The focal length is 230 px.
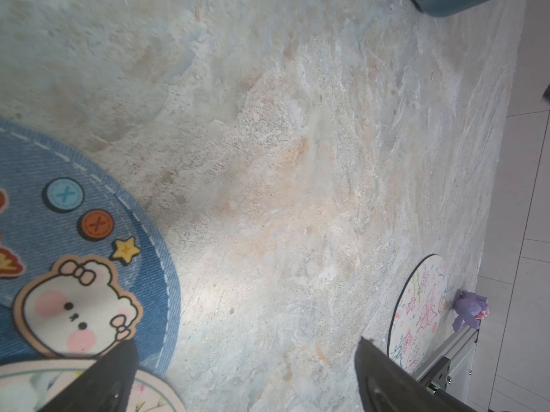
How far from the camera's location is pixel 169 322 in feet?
0.414

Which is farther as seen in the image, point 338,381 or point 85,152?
point 338,381

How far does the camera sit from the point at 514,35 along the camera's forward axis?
0.447 m

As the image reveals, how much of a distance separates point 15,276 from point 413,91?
0.340 meters

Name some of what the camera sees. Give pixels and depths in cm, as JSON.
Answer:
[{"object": "small purple toy", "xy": [470, 310], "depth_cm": 44.1}, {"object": "blue cartoon coaster", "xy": [32, 221], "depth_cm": 8.5}]

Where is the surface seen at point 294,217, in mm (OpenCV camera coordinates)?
(14, 9, 181)

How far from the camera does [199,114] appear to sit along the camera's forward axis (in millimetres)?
124

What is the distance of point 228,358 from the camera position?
0.157m

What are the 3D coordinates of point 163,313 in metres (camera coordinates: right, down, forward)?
(-0.063, 0.057, 0.123)

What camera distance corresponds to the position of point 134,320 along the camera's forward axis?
11.4 cm

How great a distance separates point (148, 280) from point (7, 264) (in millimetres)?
56

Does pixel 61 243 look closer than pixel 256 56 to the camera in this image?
Yes

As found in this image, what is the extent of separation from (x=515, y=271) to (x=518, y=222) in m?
0.099

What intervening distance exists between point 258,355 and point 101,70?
193 mm

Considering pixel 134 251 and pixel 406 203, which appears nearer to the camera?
pixel 134 251

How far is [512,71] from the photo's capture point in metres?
0.468

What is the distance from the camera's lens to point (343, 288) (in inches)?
9.22

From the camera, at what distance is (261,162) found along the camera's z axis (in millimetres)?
154
